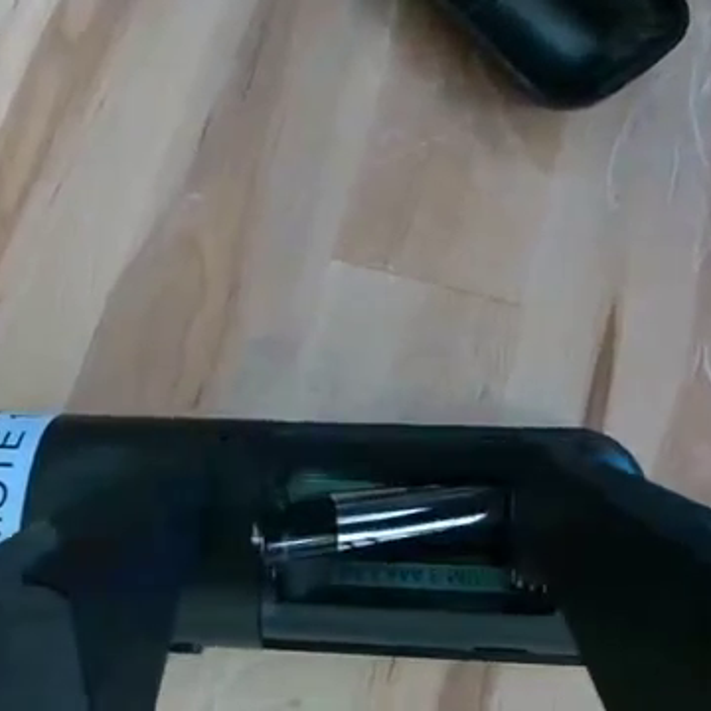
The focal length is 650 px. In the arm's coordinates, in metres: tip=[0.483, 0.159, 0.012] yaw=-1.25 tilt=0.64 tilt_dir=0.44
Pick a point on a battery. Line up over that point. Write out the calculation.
Battery: at (376, 528)
Where the gripper would land: (373, 466)
Gap right in the image ≈ 0.000 m
Gap up in the image ≈ -0.010 m
Image right, in the arm's axes = (cos(yaw), sin(yaw)) = (cos(-1.25), sin(-1.25)) = (0.315, -0.949)
Image up, in the arm's axes = (-sin(yaw), cos(yaw)) = (0.949, 0.315)
Move = gap right · image right + gap up · image up = 0.000 · (0.315, -0.949) + (-0.010) · (0.949, 0.315) = (-0.009, -0.003) m
Target = tip + move = (0.483, 0.159) + (-0.009, -0.003) = (0.474, 0.156) m
Length of the move = √((-0.009)² + (-0.003)²) = 0.009 m
Lined up before the move (within 0.02 m)? 0.009 < 0.02, so yes
